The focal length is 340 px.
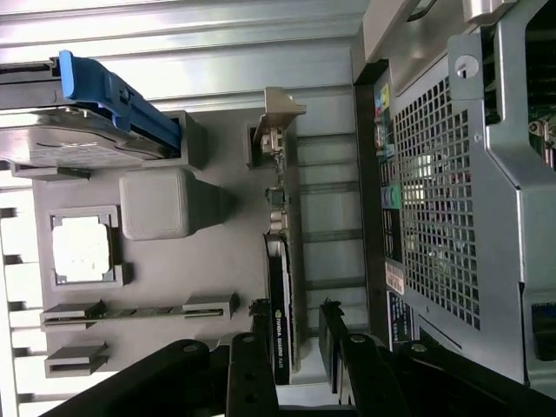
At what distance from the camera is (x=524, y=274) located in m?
0.112

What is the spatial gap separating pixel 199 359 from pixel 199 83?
0.239m

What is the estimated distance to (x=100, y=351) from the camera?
0.898ft

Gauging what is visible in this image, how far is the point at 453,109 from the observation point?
14.7 cm

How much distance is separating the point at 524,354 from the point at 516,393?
48 millimetres

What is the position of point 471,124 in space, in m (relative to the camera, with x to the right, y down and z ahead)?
(0.077, -0.035, 0.135)

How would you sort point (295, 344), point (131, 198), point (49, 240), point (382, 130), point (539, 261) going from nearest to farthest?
point (539, 261) → point (131, 198) → point (295, 344) → point (382, 130) → point (49, 240)

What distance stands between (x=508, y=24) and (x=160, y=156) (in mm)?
199

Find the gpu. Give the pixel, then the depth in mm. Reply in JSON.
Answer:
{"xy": [281, 260], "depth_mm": 201}

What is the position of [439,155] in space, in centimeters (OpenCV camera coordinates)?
(7.9, -2.8, 16.5)

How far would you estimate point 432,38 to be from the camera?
0.206m

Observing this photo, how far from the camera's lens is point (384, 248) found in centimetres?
26.3

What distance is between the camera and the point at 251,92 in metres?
0.279

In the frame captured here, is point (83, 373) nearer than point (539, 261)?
No

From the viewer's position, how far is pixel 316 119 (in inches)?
10.92

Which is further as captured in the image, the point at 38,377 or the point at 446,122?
the point at 38,377

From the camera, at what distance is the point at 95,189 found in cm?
27.5

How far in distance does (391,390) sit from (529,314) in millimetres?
69
